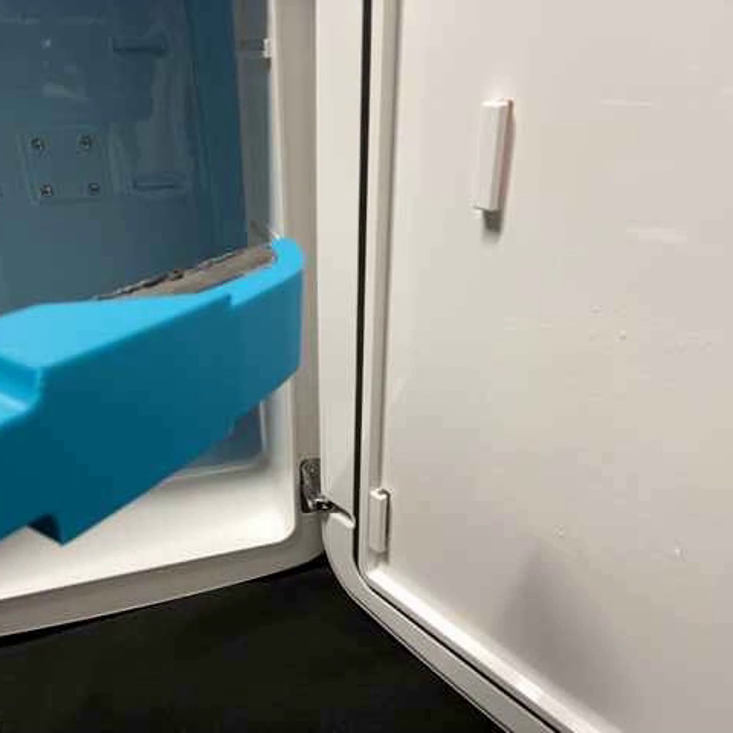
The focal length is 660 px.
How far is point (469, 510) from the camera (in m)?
0.279
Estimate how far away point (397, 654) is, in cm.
34.0
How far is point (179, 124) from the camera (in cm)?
46.1
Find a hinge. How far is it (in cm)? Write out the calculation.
Pixel: (312, 500)
Edges: (302, 461), (319, 510)
Size in the image = √((319 - 302)² + (510 - 461)²) = 52 px
Real size ≈ 2.7 cm
Depth = focal length · real size / size in the image = 660 · 2.7 / 52 = 34.3 cm
